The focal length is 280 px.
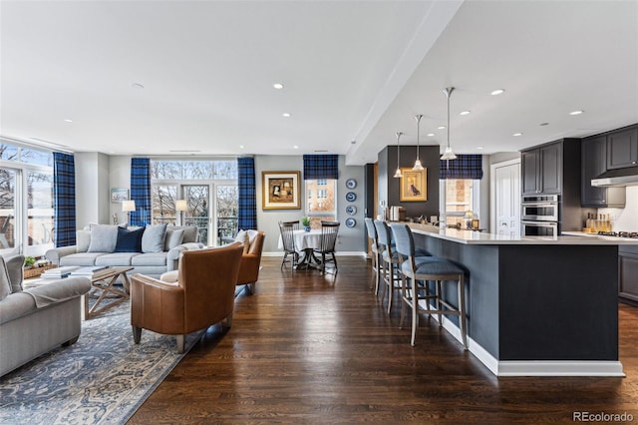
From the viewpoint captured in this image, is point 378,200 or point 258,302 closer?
point 258,302

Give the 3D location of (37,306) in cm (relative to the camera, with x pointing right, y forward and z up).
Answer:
(-206, 206, -69)

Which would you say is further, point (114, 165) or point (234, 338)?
point (114, 165)

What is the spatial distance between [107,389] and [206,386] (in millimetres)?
648

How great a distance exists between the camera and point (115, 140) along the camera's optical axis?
551cm

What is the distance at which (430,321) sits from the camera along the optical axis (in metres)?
3.01

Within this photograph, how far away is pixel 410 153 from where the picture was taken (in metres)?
4.80

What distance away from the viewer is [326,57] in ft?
8.30

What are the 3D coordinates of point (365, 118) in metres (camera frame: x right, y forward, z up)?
(0.68, 4.13, 1.38)

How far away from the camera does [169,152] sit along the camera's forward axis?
666cm

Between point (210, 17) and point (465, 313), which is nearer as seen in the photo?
point (210, 17)

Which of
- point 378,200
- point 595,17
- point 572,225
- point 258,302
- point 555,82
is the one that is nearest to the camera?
point 595,17

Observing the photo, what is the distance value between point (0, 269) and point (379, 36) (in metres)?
3.23

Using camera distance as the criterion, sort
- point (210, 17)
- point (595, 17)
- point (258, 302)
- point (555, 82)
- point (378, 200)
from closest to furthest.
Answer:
point (595, 17) < point (210, 17) < point (555, 82) < point (258, 302) < point (378, 200)

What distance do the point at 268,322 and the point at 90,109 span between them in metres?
3.74

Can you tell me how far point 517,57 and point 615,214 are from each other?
375 centimetres

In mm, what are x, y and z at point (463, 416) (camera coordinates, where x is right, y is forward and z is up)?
(843, 1647, -1193)

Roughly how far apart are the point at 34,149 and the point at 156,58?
552 centimetres

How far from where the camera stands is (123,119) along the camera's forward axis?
4254 mm

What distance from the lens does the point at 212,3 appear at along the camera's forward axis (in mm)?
1871

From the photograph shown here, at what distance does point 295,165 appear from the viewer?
7.12 m

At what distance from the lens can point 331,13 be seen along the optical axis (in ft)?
6.45

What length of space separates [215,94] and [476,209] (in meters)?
6.16
